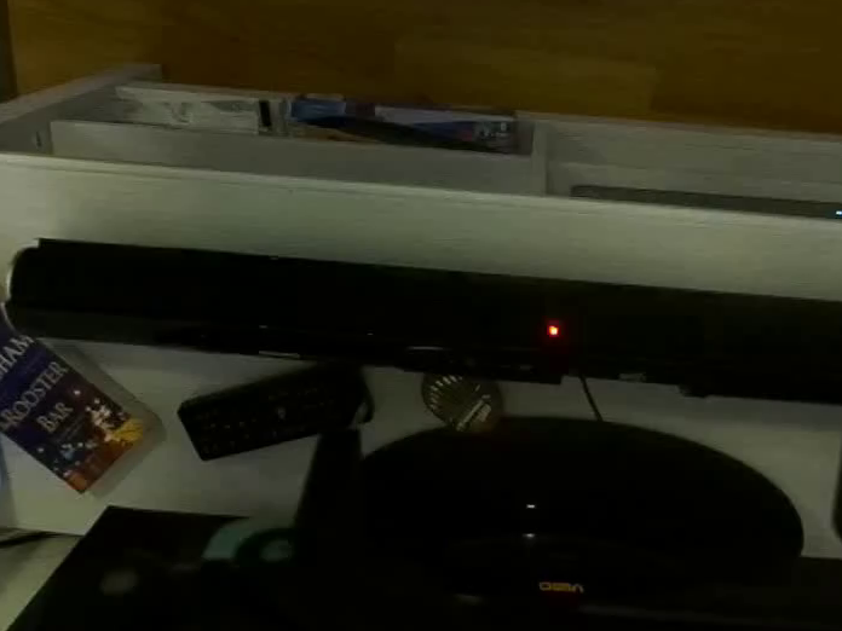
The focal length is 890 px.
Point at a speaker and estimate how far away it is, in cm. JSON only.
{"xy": [335, 302], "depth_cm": 62.4}
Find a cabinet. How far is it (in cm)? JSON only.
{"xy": [263, 219], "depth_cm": 67.6}
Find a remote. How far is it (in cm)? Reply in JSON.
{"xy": [269, 412], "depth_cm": 73.6}
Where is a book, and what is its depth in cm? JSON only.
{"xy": [28, 387], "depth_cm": 72.2}
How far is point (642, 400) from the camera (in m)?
0.696
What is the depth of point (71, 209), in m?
0.693
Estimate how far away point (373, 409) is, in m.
0.741
